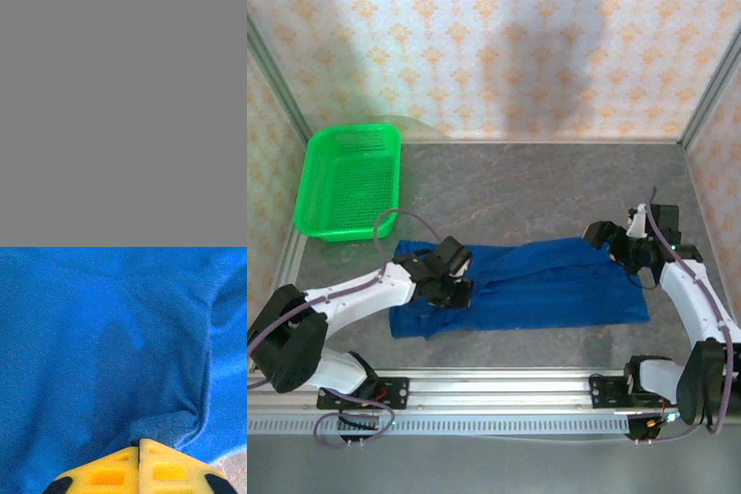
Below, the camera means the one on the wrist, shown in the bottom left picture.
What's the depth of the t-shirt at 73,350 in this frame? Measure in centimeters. about 11.1 cm
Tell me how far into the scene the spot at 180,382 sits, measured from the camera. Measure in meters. about 0.123 m
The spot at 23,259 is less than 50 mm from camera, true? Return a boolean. false
